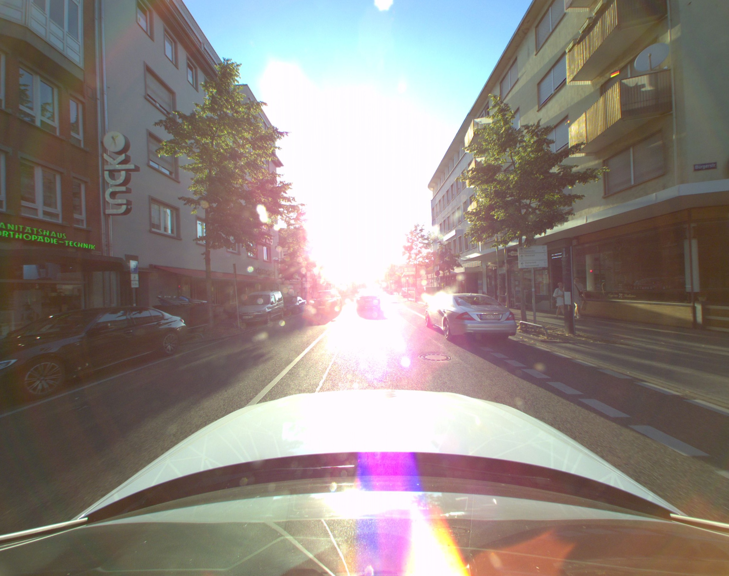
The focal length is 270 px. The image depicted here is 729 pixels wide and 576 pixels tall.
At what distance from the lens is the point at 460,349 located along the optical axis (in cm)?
690

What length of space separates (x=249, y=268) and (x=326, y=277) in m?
35.1

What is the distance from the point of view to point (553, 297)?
12101 mm

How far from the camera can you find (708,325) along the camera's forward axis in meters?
7.98

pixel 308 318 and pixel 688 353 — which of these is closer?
pixel 688 353

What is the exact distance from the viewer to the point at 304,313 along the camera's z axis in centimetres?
2065

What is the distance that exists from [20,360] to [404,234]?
30143mm

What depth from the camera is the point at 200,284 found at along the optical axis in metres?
16.2

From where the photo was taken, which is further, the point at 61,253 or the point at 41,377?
the point at 61,253

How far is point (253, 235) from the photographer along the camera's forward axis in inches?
414

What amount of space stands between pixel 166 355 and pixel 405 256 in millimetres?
27364

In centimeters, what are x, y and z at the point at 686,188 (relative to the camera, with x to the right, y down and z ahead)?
(804, -245, 693)

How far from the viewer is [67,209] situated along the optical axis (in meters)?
9.19

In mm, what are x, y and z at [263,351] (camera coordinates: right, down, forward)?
(-2783, 1684, 7120)

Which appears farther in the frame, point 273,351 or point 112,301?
point 112,301

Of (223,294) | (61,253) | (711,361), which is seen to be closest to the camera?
(711,361)

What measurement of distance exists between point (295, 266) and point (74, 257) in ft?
59.4

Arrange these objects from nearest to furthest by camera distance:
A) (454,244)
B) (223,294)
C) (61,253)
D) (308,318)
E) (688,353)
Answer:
(688,353) → (61,253) → (308,318) → (223,294) → (454,244)

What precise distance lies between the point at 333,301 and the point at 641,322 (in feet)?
50.4

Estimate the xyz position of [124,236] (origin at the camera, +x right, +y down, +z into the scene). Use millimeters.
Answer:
(-10173, -2038, 11337)

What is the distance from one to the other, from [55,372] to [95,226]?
789cm

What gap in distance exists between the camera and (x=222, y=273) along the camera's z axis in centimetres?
1836

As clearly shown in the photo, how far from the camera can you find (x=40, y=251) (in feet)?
24.4
